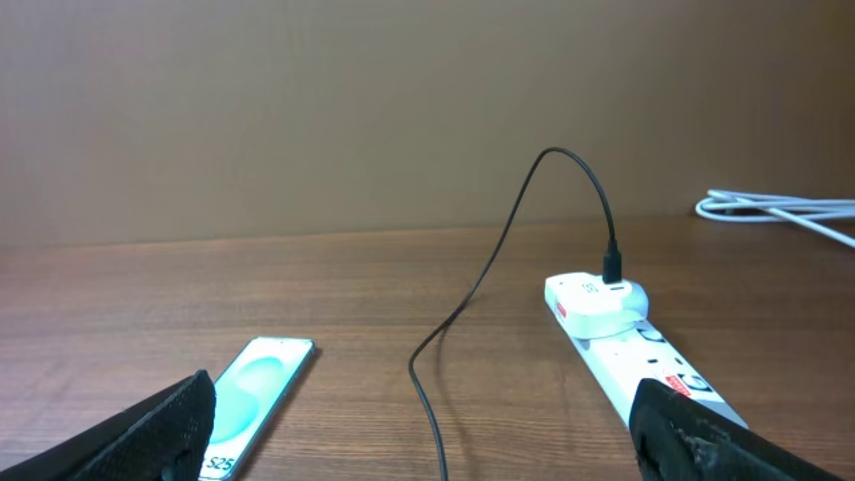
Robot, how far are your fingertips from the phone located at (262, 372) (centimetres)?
The fingertips are 32.7 centimetres from the phone located at (262, 372).

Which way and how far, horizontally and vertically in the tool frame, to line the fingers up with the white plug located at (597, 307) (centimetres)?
Aligning the claw with the white plug located at (597, 307) in the tool frame takes 13.6 centimetres to the right and 12.0 centimetres down.

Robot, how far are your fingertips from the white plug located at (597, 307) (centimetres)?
The fingertips are 28.3 centimetres from the white plug located at (597, 307).

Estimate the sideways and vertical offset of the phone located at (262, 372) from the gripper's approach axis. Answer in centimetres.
To line the gripper up with the phone located at (262, 372) in its own frame, it should move 14.3 centimetres to the left and 19.2 centimetres down.

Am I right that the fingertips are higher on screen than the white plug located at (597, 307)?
No.

